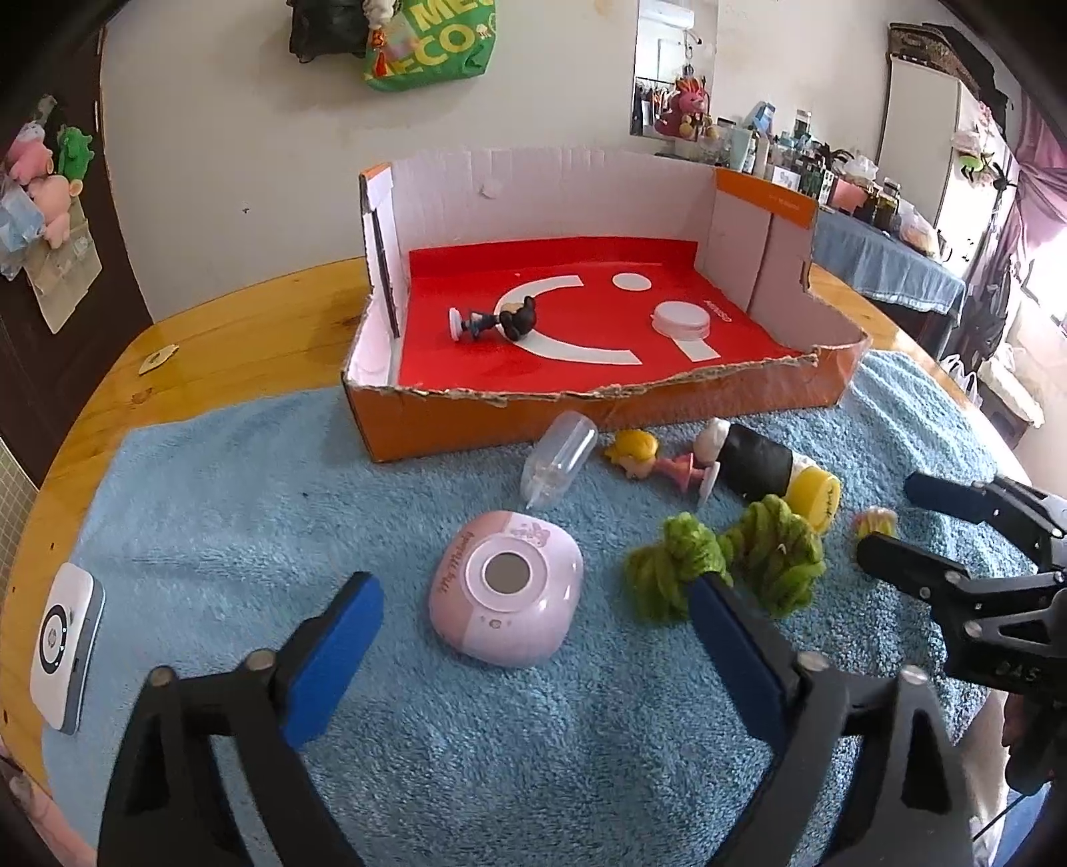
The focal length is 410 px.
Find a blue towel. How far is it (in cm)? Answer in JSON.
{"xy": [224, 528], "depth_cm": 15.0}
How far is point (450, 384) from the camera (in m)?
0.210
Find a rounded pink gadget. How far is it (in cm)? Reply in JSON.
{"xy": [505, 588], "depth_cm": 11.7}
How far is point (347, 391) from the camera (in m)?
0.146
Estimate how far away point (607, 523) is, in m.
0.158
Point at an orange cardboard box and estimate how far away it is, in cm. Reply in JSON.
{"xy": [750, 230], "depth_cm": 25.5}
